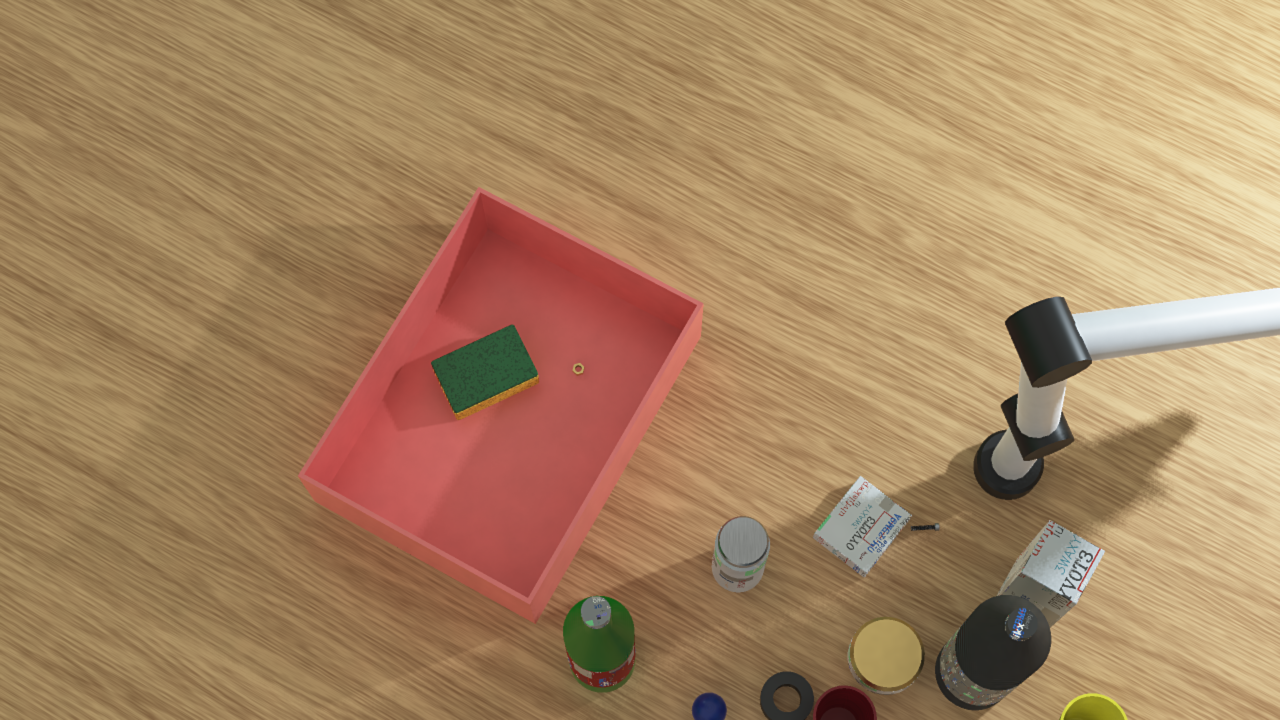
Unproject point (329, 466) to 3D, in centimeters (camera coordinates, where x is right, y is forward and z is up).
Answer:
(-36.0, 228.5, -12.4)

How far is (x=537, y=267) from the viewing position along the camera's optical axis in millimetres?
2406

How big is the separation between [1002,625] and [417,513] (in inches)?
28.04

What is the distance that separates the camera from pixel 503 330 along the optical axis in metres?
2.343

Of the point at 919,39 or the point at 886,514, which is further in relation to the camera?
the point at 919,39

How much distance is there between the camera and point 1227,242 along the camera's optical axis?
95.11 inches

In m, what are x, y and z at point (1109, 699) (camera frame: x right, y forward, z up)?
(0.512, 2.148, -0.370)

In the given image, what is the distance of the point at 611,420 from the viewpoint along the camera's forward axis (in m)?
2.346

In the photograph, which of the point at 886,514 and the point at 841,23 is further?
the point at 841,23

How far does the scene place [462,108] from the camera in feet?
8.119

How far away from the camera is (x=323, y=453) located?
223.7cm

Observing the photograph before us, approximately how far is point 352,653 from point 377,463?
8.89 inches

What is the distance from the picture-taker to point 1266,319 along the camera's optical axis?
1.884 m

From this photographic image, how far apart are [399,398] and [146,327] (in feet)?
1.061

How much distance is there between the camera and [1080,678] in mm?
2253

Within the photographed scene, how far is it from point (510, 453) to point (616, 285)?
9.33 inches

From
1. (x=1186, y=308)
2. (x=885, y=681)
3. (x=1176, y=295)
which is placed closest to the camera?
(x=1186, y=308)
